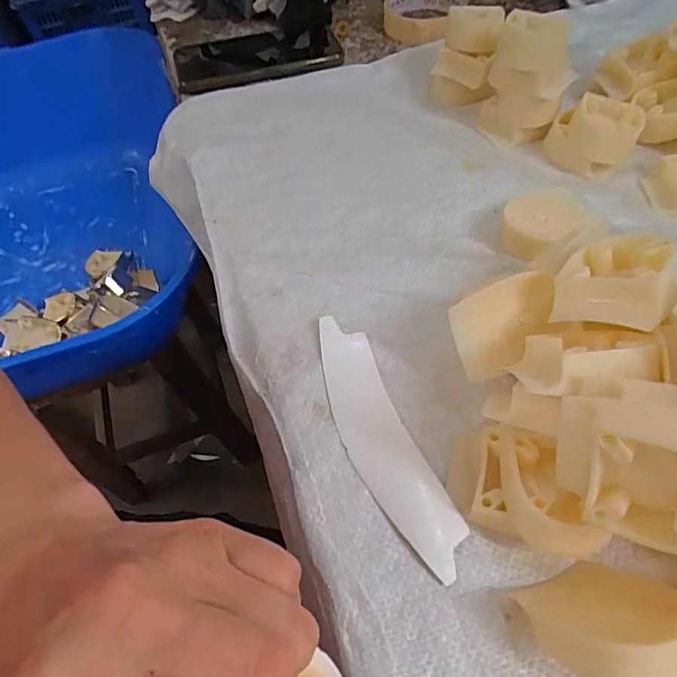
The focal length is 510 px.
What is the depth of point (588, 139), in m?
0.371
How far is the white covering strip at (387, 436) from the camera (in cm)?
28.0
